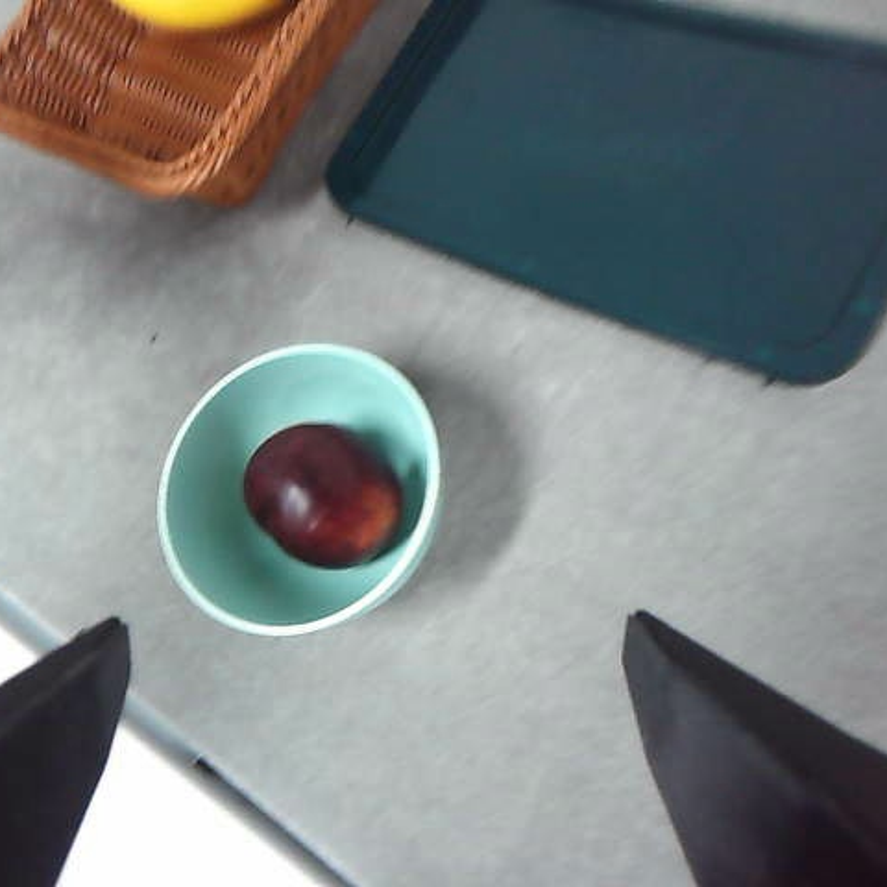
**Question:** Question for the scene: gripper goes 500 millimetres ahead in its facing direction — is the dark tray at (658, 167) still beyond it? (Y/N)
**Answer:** N.

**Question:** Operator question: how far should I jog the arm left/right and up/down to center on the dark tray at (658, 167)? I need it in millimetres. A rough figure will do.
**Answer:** 127 to the right, then 51 up

